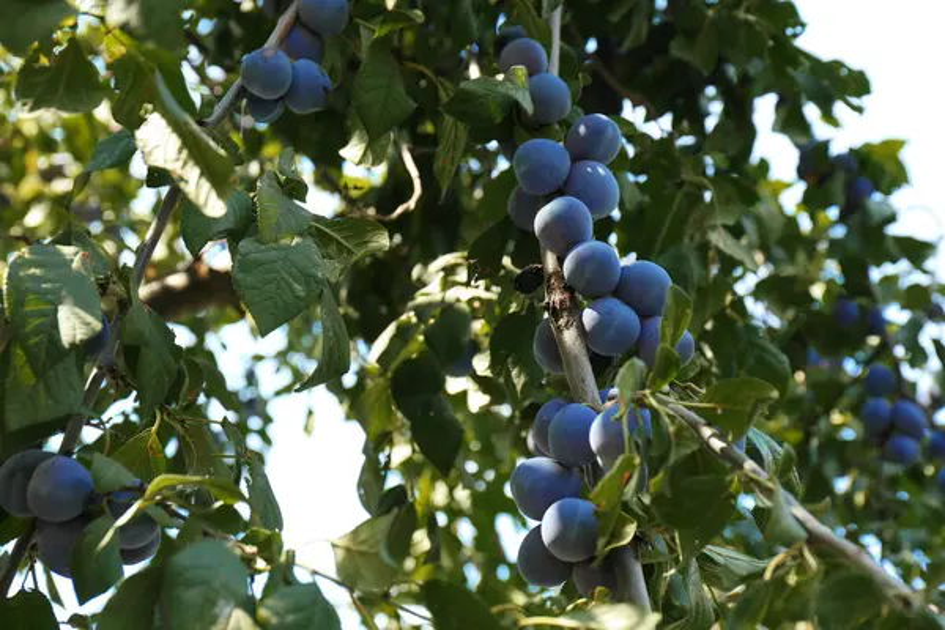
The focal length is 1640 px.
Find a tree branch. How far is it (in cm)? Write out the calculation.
Pixel: (796, 507)
Edges: (660, 394), (915, 605)
Span in the image = sqrt((915 - 660)**2 + (605 - 394)**2) = 331 px
Real span ~ 13.0 cm
Depth = focal length * real span / span in the image = 1640 * 13.0 / 331 = 64.4 cm
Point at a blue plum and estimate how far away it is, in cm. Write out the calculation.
Pixel: (59, 490)
Edges: (38, 517), (79, 463)
Span in the image = sqrt((79 - 38)**2 + (517 - 463)**2) = 68 px
Real span ~ 2.9 cm
Depth = focal length * real span / span in the image = 1640 * 2.9 / 68 = 69.9 cm
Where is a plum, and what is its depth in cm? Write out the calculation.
Pixel: (542, 485)
Edges: (512, 493), (580, 478)
Span in the image = sqrt((580 - 512)**2 + (493 - 478)**2) = 70 px
Real span ~ 3.1 cm
Depth = focal length * real span / span in the image = 1640 * 3.1 / 70 = 72.6 cm
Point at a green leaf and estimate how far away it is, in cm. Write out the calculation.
Pixel: (186, 153)
Edges: (153, 79), (226, 211)
Span in the image = sqrt((226 - 153)**2 + (211 - 79)**2) = 151 px
Real span ~ 6.3 cm
Depth = focal length * real span / span in the image = 1640 * 6.3 / 151 = 68.4 cm
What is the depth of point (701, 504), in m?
0.66
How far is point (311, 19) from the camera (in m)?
0.90
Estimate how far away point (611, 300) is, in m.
0.77
